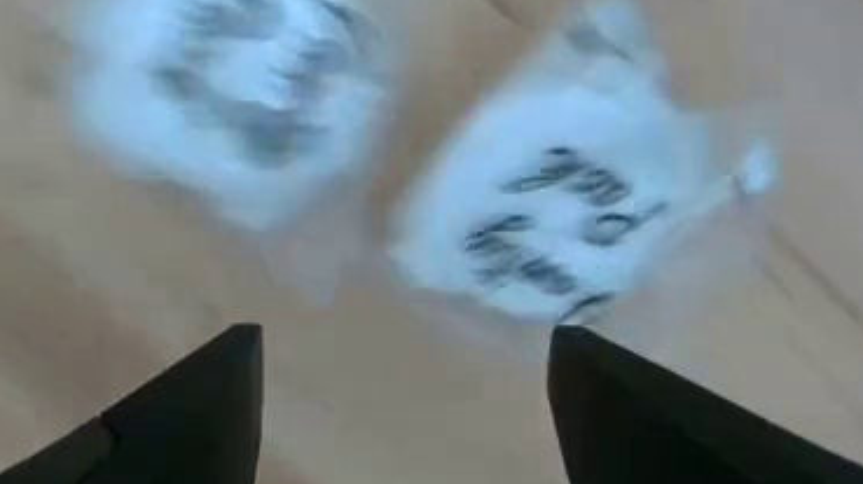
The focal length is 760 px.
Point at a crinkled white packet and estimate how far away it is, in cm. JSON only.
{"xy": [560, 190], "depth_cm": 18.2}
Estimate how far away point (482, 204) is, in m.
0.187
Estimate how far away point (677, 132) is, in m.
0.177
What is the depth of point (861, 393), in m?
0.221
